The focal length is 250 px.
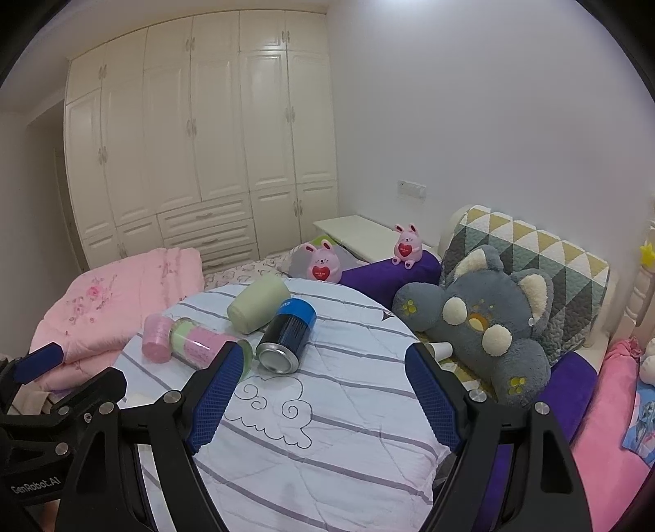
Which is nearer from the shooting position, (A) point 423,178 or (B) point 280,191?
(A) point 423,178

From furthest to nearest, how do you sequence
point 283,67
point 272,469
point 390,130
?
point 283,67
point 390,130
point 272,469

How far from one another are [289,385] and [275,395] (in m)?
0.025

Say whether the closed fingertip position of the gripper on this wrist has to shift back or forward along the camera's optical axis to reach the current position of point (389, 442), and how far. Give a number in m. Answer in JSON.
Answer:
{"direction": "forward", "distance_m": 0.109}

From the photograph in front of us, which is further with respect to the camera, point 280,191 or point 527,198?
point 280,191

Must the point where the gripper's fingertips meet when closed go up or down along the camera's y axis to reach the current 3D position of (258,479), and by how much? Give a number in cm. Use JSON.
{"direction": "down", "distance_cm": 17.8}

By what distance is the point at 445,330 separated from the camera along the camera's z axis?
0.751 metres

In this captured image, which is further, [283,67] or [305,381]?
[283,67]

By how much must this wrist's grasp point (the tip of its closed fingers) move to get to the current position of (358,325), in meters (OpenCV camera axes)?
(0.061, 0.042, 0.305)

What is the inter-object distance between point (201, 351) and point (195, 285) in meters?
0.943

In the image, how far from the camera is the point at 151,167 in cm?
146.5

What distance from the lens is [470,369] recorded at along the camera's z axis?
0.666m

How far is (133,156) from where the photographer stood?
4.430ft

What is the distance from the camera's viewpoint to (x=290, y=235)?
7.238 ft

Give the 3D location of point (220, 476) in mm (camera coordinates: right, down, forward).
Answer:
(-115, 219, 201)

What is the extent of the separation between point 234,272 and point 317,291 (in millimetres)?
1227

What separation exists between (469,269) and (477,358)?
0.303 metres

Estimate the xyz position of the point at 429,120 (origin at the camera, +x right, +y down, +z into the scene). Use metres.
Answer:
(0.556, -0.842, 1.043)

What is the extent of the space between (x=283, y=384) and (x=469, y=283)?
679 millimetres

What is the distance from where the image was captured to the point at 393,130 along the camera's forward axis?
132.1cm

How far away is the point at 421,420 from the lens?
26.1 centimetres

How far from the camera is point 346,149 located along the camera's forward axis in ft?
6.169

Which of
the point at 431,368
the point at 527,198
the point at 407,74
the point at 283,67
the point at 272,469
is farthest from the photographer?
the point at 283,67

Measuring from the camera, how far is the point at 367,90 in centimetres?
136.9

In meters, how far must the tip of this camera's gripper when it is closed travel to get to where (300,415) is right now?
0.206

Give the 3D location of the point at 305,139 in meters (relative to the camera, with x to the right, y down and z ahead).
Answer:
(-0.150, -1.188, 1.886)

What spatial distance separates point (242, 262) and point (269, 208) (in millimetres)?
512
